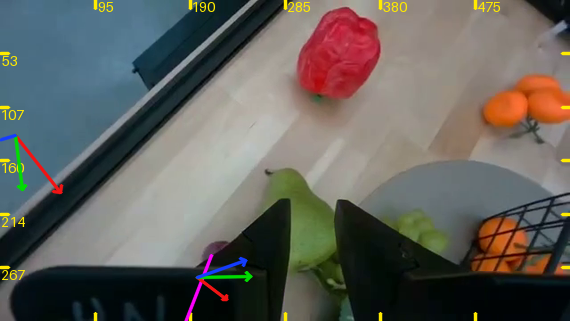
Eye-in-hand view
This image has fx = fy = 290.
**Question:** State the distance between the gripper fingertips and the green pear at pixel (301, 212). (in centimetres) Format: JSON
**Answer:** {"result_cm": 11.8}

